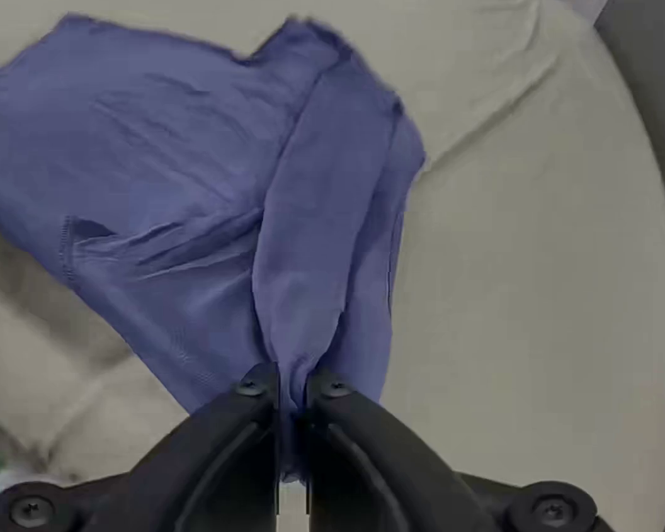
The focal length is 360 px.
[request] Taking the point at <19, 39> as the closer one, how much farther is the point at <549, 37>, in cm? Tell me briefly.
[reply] About 31.5 cm further away.
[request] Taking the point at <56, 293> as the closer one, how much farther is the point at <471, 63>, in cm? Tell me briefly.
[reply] About 24.2 cm further away.
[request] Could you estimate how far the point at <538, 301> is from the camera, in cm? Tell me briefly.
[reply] Roughly 36.4 cm from the viewpoint.
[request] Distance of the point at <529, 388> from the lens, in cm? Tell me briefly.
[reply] The point at <529, 388> sits about 32.7 cm away.
